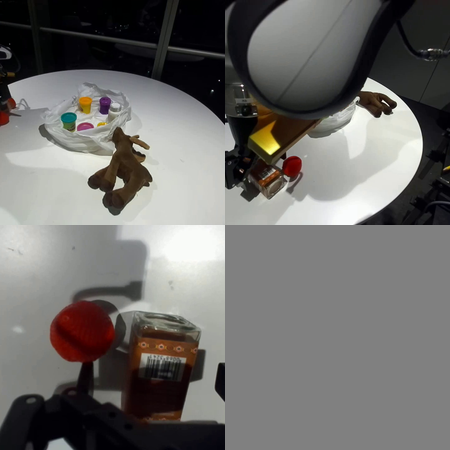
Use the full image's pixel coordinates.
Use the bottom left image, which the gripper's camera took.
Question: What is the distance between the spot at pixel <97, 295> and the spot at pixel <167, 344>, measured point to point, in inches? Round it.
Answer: 3 in

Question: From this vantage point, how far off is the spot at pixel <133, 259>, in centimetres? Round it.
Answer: 17 cm

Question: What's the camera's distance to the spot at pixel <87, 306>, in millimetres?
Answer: 152 mm

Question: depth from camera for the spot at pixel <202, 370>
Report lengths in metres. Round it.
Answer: 0.20 m

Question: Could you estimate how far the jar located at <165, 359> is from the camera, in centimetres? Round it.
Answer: 15 cm

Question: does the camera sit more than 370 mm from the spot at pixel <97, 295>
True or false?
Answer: false

